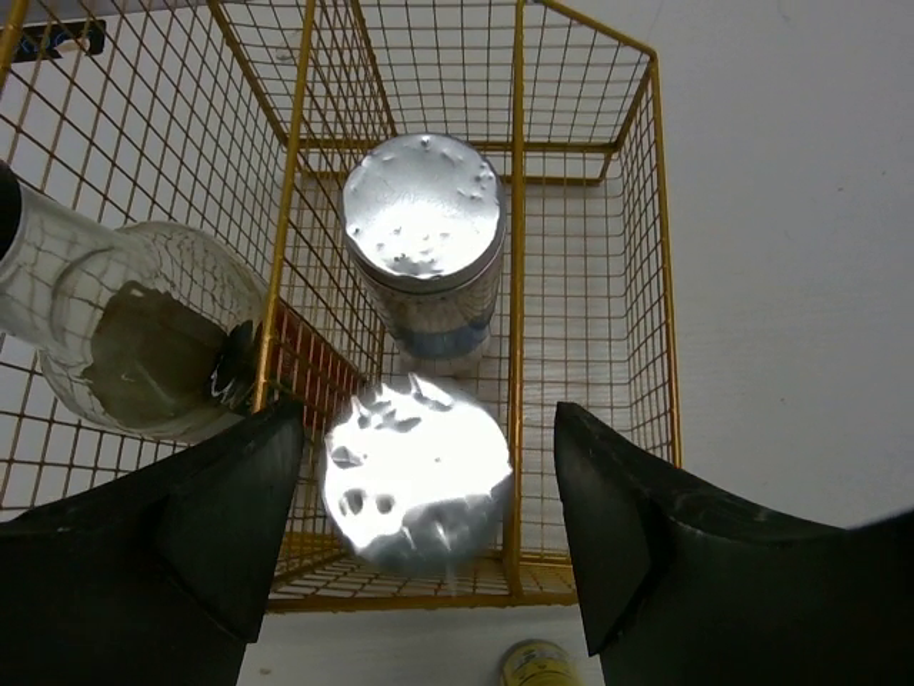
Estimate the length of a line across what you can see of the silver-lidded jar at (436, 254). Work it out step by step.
Actual size: about 5.2 cm
Opposite edges: (352, 254), (501, 254)
Apparent size = 501 - 352 = 149 px
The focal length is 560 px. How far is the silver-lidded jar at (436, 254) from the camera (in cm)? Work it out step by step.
Depth = focal length * actual size / apparent size = 560 * 5.2 / 149 = 19.5 cm
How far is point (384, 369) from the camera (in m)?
0.362
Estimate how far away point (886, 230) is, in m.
0.374
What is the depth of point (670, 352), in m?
0.244
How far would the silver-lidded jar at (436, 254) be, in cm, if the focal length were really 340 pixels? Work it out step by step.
Depth = focal length * actual size / apparent size = 340 * 5.2 / 149 = 11.9 cm
